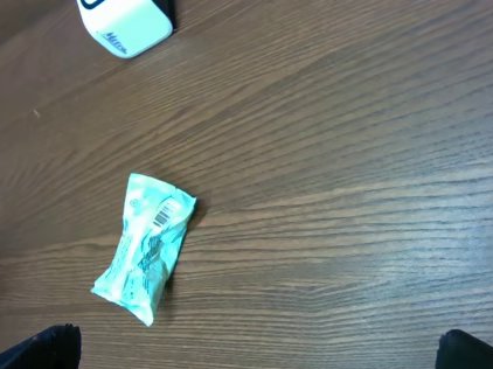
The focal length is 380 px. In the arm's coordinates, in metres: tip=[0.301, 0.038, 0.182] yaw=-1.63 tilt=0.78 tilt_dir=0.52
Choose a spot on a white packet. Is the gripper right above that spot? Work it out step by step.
White packet: pixel (159, 206)
Going straight down, the gripper lands at: (391, 309)
Error right in the picture ≈ -0.199 m
Error up in the picture ≈ 0.088 m
Picture right, in the arm's axes = (cos(yaw), sin(yaw)) = (cos(-1.63), sin(-1.63)) = (-0.059, -0.998)
Picture up, in the arm's axes = (-sin(yaw), cos(yaw)) = (0.998, -0.059)
Move = error right × picture right + error up × picture up = -0.199 × (-0.059, -0.998) + 0.088 × (0.998, -0.059) = (0.100, 0.193) m
Goal = tip + move = (0.301, 0.038) + (0.100, 0.193) = (0.401, 0.231) m
Distance to move = √(0.100² + 0.193²) = 0.217 m
Lined up (within 0.02 m)? 0.217 ≥ 0.02, so no
